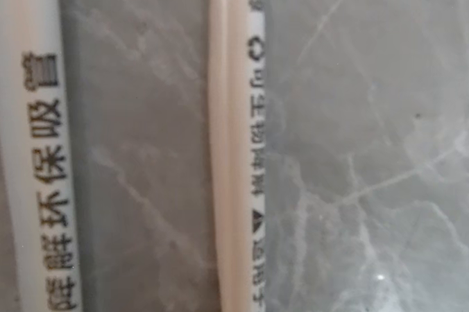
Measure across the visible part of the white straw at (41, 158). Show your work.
Actual span ≈ 1.3 cm
Edge pixels: (2, 162), (72, 155)
Span in pixels = √((72 - 2)² + (162 - 155)²) = 70 px
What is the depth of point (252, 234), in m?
0.092
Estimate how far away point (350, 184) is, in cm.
9.4
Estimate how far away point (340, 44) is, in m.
0.089
